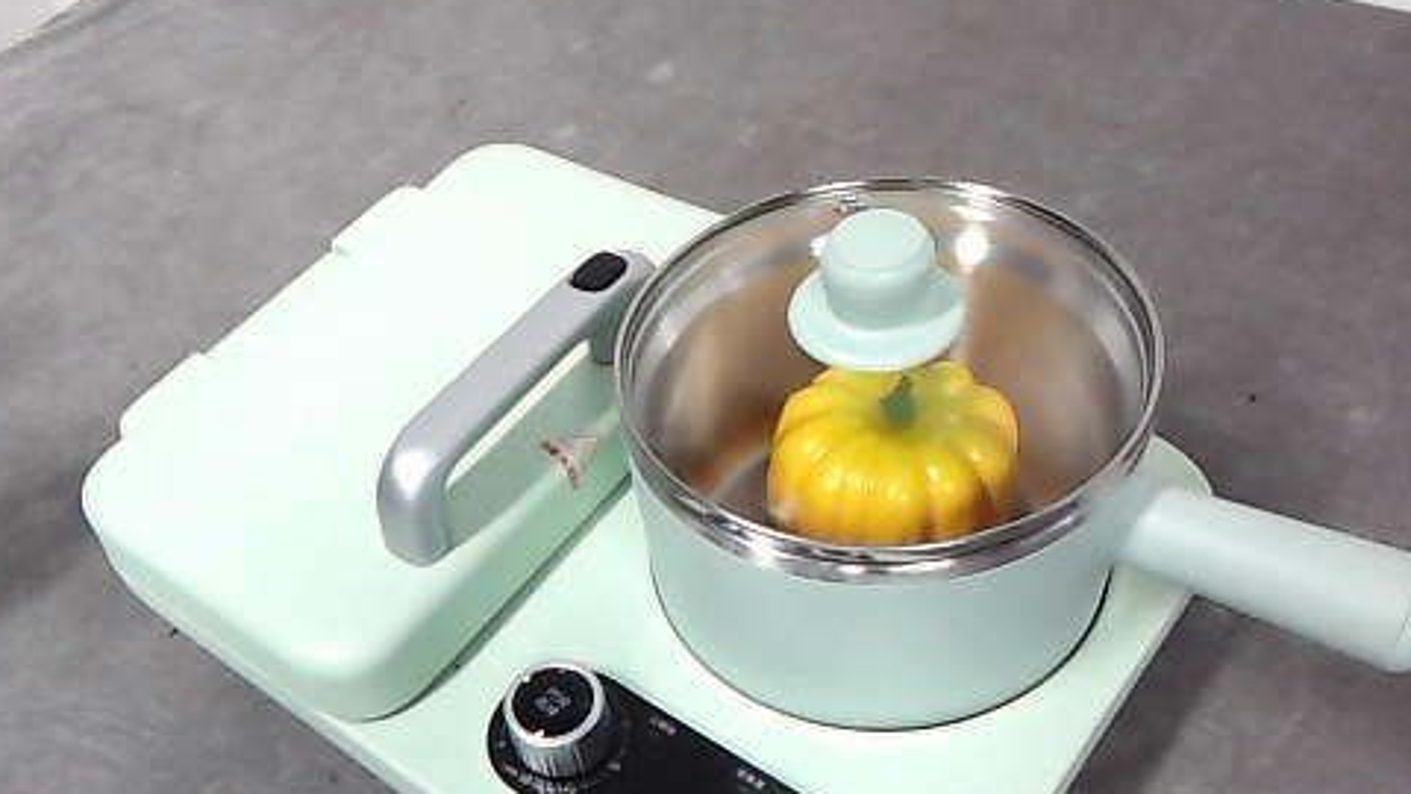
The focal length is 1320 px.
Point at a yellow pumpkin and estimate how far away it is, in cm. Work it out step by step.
Pixel: (889, 457)
Endpoints: (771, 452), (1015, 452)
Size in pixels = 1015 - 771 = 244 px
Physical size ~ 7.6 cm
Depth = focal length * physical size / size in pixels = 1320 * 7.6 / 244 = 41.1 cm
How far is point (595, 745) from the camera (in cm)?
42.0
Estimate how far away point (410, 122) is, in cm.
77.0
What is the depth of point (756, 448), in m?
0.473
